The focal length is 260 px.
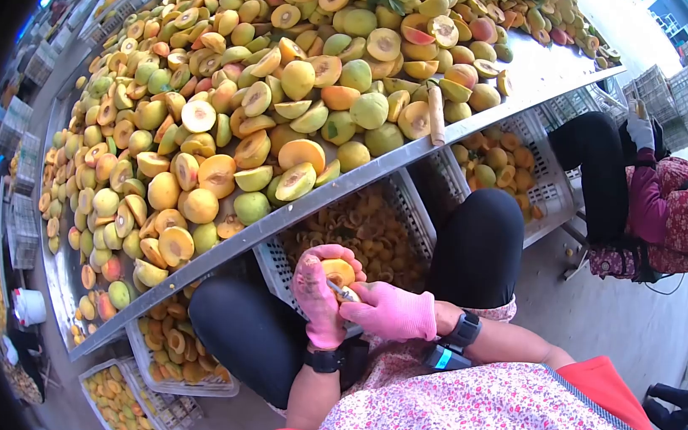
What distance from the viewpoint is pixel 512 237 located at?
0.33 m

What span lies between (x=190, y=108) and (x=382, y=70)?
1.062 ft

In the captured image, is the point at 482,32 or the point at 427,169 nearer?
the point at 482,32

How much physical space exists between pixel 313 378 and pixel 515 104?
1.933ft

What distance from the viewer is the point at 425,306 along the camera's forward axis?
30.3 centimetres

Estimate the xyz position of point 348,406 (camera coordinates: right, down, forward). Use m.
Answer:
(0.000, 0.230, 0.251)

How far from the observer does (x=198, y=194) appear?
35.7 centimetres

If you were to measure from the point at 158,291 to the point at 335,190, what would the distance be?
33.2 centimetres

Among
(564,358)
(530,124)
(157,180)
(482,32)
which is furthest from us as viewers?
(530,124)

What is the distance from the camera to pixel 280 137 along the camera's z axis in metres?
0.40

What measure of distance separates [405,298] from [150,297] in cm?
41.3

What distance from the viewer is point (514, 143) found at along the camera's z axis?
0.64m

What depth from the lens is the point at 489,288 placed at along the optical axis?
13.61 inches

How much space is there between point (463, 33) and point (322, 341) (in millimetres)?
651

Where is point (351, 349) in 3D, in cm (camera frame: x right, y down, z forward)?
(0.8, 20.5, 35.7)

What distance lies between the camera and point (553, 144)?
535mm

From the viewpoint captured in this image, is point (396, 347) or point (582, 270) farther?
point (582, 270)

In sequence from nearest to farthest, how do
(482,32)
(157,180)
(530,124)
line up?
(157,180) → (482,32) → (530,124)

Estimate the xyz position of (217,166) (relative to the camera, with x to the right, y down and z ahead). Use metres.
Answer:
(-0.201, -0.077, 0.370)

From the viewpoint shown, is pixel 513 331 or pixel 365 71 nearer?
pixel 513 331

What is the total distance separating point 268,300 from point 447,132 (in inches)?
15.93

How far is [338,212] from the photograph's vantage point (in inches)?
27.49

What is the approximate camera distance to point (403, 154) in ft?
1.19
